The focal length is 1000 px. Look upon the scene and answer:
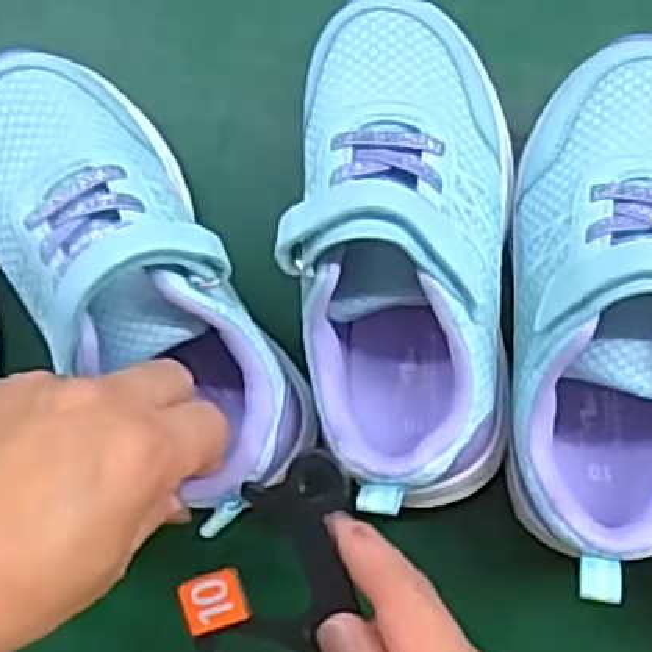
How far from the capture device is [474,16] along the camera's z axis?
0.409 m

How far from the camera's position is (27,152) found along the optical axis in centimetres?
37.1

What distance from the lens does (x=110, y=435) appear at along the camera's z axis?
0.277 meters

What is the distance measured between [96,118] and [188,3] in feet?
0.274

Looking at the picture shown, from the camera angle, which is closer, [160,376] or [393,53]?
[160,376]

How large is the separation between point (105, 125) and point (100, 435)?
5.49 inches

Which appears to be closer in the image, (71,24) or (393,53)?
(393,53)

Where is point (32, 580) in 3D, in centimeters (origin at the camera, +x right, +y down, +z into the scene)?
(-7.6, 6.6, 26.2)

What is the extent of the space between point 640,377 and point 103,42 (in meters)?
0.257

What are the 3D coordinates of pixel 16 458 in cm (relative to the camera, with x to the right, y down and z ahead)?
(-8.2, 3.5, 27.1)

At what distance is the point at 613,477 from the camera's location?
358 millimetres

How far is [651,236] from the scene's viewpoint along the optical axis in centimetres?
33.0

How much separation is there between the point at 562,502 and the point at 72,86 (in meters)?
0.229

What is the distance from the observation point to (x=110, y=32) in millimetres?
423

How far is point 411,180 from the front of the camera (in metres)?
0.343

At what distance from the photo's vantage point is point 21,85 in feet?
1.229

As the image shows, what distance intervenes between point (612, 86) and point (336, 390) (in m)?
0.145

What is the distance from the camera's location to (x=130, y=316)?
0.351 metres

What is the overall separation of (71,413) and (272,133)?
7.05 inches

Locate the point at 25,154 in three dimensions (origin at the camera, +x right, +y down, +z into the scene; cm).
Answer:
(-10.9, -6.2, 37.1)

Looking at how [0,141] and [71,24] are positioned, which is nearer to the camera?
[0,141]

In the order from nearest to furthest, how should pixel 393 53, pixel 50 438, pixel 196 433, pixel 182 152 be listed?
1. pixel 50 438
2. pixel 196 433
3. pixel 393 53
4. pixel 182 152

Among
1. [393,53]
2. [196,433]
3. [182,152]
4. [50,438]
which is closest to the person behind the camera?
[50,438]
